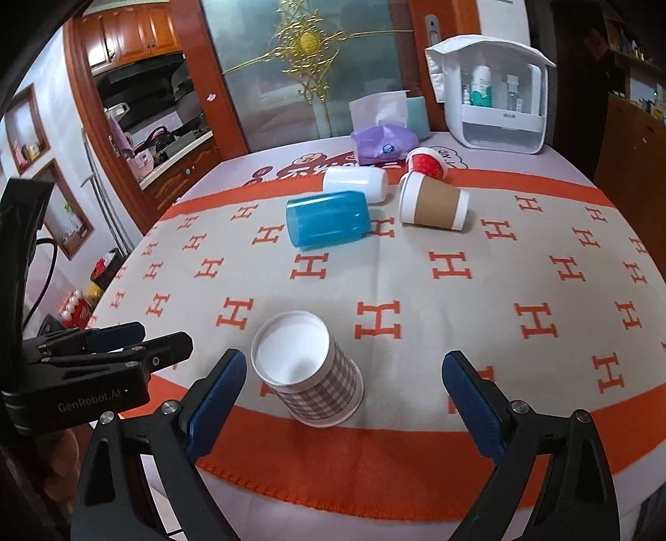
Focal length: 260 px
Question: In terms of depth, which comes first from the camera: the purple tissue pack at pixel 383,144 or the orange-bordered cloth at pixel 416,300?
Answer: the orange-bordered cloth

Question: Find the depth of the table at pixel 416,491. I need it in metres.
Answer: roughly 0.147 metres

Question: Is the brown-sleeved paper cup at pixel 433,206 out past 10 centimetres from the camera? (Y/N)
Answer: Y

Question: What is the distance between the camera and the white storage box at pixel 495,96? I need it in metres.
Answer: roughly 0.410 metres

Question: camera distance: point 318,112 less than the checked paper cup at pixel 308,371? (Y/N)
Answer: N

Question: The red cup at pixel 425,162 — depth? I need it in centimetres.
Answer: roughly 35.3 centimetres

